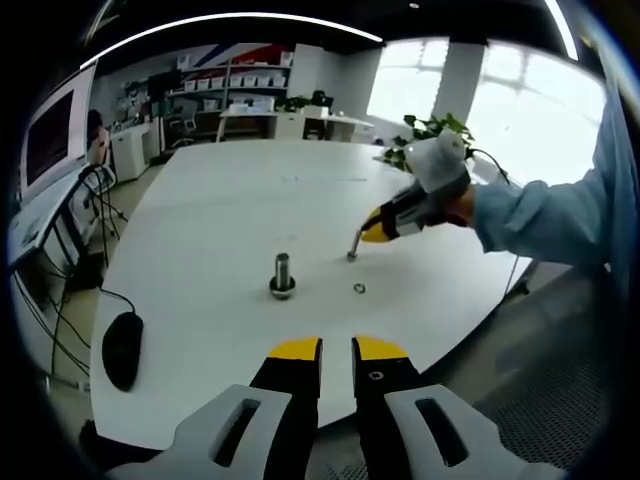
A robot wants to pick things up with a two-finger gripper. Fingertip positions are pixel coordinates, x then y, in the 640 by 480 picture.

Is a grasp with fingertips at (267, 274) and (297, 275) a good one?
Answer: Yes

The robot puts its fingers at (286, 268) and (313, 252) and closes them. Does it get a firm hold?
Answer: No

